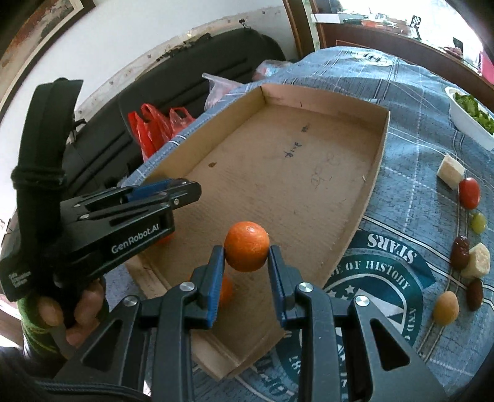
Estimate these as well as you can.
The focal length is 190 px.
**What would you say the width of the orange is?**
2.7 centimeters, roughly.

